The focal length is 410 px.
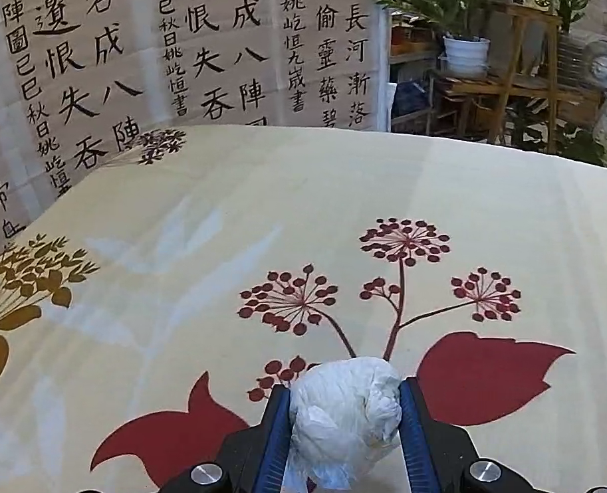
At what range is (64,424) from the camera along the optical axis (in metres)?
0.160

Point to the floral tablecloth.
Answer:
(472, 195)

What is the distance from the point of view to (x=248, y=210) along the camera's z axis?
299mm

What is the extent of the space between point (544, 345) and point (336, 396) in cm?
13.3

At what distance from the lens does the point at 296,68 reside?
94.1 cm

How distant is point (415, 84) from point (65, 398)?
5.046 ft

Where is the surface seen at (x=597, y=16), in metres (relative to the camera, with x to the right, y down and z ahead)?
(2.614, -2.283, 2.622)

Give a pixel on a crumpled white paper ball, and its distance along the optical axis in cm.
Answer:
(346,427), 9.6 cm

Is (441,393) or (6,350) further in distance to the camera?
(6,350)

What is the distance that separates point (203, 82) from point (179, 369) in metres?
0.792

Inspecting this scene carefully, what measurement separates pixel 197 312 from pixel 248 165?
0.610 ft

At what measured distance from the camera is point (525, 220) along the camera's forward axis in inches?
10.49

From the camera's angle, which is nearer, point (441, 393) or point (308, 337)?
point (441, 393)

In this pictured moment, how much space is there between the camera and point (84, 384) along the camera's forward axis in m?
0.180

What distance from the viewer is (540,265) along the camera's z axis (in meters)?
0.225

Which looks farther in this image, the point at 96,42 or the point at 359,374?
the point at 96,42

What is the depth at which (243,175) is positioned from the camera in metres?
0.348

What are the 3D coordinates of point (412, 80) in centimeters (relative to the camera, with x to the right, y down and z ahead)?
(39.4, -64.0, 141.7)

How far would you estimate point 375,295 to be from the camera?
216 mm
